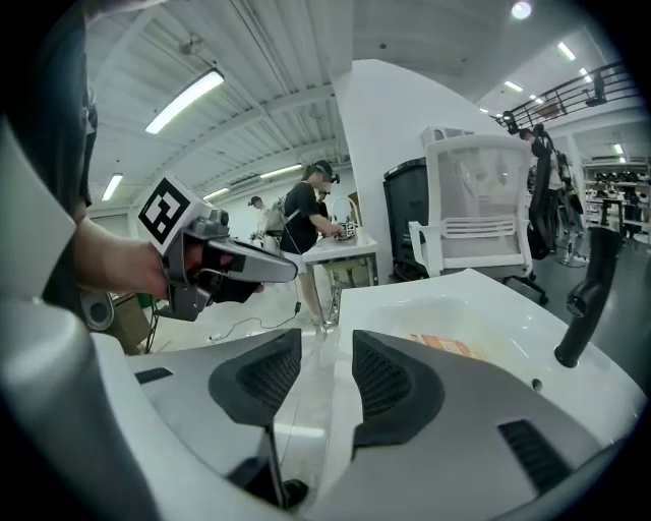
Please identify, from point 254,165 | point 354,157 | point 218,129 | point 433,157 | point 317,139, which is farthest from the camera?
point 254,165

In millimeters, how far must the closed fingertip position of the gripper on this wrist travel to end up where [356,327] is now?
218

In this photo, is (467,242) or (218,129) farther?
(218,129)

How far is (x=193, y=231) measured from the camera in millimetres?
137

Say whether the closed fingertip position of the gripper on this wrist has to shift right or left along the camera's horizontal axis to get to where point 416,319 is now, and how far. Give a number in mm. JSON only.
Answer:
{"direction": "right", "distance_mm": 200}

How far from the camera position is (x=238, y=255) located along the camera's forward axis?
15.3 centimetres

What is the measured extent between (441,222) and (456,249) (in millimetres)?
127

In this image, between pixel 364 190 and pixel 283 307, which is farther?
pixel 283 307

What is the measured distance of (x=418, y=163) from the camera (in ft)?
3.050

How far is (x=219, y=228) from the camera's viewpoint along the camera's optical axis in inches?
7.03

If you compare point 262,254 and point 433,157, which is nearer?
point 262,254

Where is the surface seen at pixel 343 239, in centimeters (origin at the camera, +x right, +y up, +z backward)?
(12.6, 13.1, -120.2)

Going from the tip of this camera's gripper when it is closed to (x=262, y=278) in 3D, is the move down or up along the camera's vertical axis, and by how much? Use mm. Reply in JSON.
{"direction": "up", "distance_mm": 28}

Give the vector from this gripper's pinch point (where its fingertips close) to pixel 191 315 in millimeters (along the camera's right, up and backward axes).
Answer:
(-158, -20, -39)

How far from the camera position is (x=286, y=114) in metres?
2.026

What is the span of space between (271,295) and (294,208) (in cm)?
167.4

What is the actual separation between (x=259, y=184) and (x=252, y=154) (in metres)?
1.304

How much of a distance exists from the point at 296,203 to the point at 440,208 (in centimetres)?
93.7

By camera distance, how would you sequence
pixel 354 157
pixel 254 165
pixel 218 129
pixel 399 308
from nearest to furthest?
pixel 399 308, pixel 354 157, pixel 218 129, pixel 254 165

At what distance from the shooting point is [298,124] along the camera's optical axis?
7.892 feet

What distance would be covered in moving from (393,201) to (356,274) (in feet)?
2.846

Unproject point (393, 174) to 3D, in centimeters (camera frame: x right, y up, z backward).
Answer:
(56.7, 70.6, -118.4)

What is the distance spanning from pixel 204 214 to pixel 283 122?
323.0cm

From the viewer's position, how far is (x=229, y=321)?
69.12 inches

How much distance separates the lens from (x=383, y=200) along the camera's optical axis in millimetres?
1476

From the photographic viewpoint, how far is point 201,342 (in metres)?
1.353

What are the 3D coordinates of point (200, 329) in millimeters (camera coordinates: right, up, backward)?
(-1670, -964, -1595)
